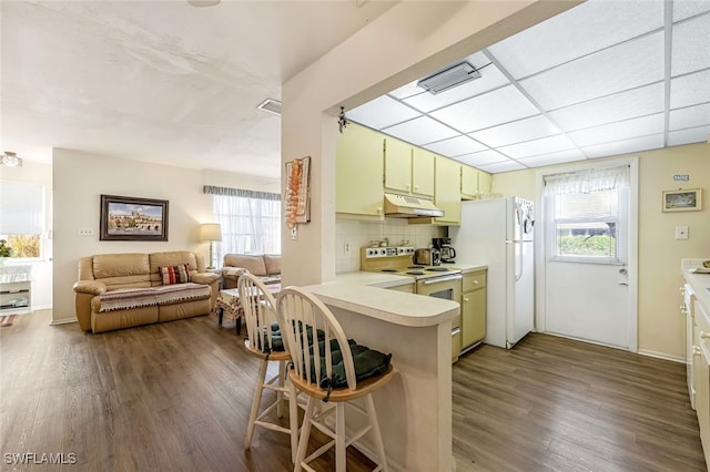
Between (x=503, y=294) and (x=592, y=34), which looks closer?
(x=592, y=34)

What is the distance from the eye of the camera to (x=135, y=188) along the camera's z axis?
189 inches

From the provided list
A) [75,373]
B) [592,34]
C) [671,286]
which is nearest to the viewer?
[592,34]

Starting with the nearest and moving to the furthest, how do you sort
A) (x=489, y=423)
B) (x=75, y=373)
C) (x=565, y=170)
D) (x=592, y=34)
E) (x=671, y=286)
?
(x=592, y=34) → (x=489, y=423) → (x=75, y=373) → (x=671, y=286) → (x=565, y=170)

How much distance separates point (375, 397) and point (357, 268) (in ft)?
4.92

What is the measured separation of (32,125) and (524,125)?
506cm

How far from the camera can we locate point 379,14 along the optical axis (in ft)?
5.08

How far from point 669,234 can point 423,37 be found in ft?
11.8

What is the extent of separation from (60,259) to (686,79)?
266 inches

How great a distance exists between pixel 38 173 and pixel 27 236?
106cm

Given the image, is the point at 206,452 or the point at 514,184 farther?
the point at 514,184

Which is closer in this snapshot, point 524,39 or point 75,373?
point 524,39

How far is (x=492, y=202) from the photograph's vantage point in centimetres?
350

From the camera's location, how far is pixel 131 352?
10.1 feet

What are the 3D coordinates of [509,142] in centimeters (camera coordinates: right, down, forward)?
(159, -96, 302)

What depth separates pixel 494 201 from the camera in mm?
3475

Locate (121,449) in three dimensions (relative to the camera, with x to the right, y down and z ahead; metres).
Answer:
(-1.33, 1.21, 1.67)

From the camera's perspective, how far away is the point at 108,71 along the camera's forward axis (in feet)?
7.02

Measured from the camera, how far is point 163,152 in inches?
171

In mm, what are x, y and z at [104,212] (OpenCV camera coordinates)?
(-3833, -365, 4504)

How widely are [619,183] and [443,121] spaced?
256 centimetres

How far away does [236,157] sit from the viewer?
4.62m

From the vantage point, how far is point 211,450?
1665 mm
